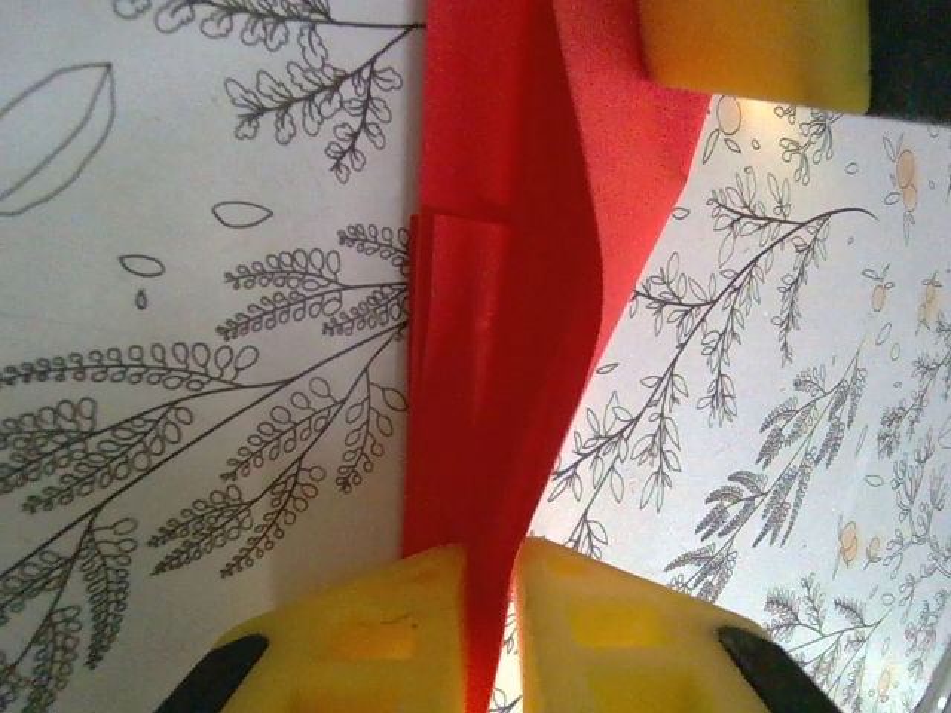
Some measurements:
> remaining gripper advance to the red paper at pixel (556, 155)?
2.7 cm
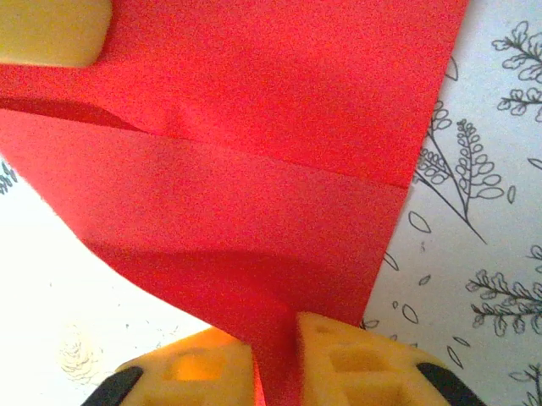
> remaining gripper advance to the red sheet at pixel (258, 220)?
1.0 cm
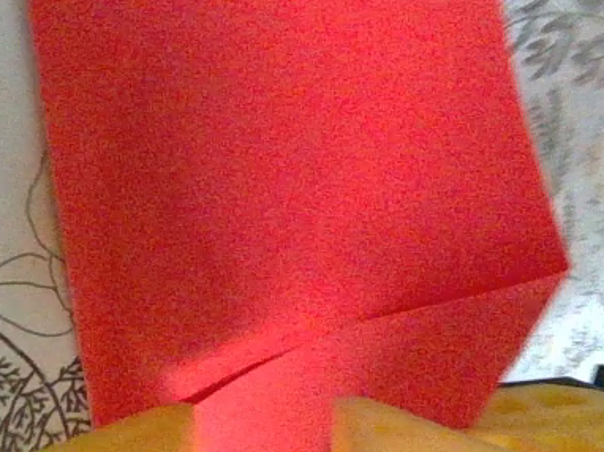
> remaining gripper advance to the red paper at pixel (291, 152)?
2.6 cm
